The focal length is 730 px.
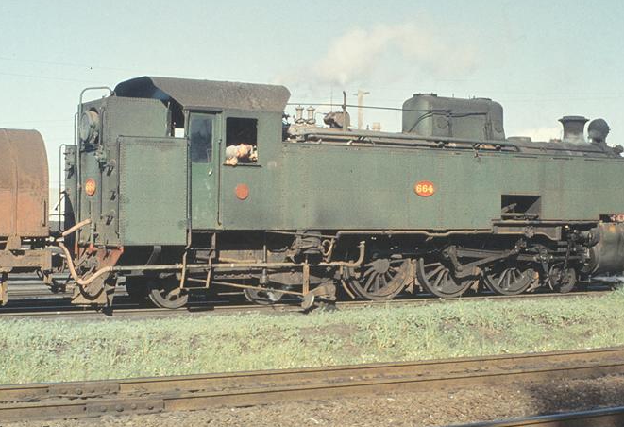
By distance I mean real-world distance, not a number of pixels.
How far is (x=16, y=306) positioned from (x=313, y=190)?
5657 millimetres

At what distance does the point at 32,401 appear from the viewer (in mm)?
7028

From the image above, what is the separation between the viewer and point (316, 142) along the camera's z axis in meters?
12.4

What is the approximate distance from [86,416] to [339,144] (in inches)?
276

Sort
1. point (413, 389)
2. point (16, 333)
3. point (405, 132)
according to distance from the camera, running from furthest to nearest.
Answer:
point (405, 132)
point (16, 333)
point (413, 389)

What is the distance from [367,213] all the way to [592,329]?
4.04 meters

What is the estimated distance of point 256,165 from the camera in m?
11.7

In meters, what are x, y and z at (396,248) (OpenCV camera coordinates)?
(1.53, 0.64, 13.32)

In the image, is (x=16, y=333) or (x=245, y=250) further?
(x=245, y=250)

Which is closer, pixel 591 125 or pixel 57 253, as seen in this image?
pixel 57 253

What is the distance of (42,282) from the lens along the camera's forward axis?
18324mm

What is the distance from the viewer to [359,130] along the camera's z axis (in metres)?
12.9

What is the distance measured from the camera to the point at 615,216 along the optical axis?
15677mm

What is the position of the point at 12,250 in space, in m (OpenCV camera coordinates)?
(-4.87, 0.61, 11.93)

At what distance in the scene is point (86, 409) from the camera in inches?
263

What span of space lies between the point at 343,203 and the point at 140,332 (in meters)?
4.30

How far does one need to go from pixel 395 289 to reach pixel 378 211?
5.49ft

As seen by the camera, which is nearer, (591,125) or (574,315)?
(574,315)

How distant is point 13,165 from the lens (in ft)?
39.8

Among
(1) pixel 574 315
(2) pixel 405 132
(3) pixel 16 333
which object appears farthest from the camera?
(2) pixel 405 132

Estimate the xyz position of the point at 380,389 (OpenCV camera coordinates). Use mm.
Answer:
(705, 1801, 7526)

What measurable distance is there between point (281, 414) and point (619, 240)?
10.6m

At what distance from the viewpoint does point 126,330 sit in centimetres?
971
